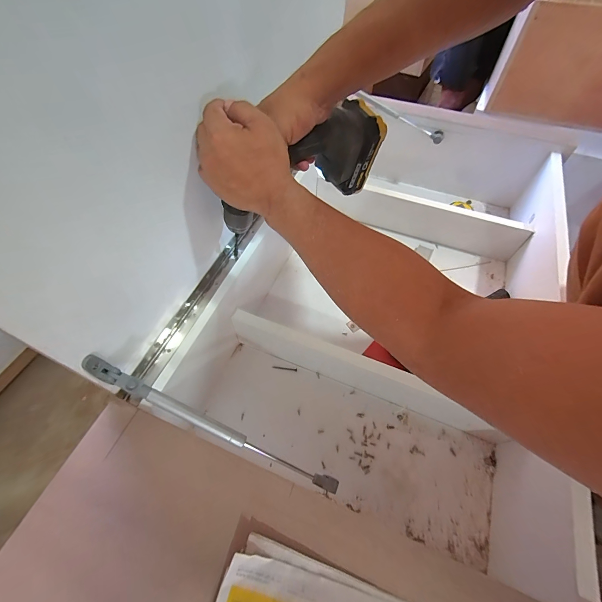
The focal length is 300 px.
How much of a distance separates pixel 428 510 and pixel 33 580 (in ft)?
1.57

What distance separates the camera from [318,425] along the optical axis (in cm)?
52.4

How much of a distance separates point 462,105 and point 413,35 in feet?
5.18

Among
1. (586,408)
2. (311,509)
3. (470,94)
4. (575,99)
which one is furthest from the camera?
(470,94)

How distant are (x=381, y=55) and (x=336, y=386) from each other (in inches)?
18.97

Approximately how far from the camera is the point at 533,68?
1.08 metres

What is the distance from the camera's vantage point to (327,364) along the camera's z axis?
0.58m

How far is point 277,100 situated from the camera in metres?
0.33

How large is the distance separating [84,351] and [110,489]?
0.15 m

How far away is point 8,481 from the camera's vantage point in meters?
1.00

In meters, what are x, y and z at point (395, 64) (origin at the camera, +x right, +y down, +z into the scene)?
(0.100, -0.249, 0.320)

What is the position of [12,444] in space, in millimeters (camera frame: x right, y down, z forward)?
(-1013, 505, 1067)

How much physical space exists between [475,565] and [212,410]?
448 millimetres

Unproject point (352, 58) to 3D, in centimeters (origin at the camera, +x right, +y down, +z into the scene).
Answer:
(5.4, -25.1, 31.5)

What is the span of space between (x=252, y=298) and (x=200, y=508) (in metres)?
0.36

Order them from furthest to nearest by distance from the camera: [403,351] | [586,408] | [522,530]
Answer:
[522,530], [403,351], [586,408]

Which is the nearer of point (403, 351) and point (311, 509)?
point (403, 351)

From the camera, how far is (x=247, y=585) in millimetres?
269

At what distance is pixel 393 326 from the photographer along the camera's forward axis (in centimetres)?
24.7

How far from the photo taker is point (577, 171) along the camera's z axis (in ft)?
3.93

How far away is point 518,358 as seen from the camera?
167 millimetres

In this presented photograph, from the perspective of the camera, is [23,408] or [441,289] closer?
[441,289]

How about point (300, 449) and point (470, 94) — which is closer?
point (300, 449)
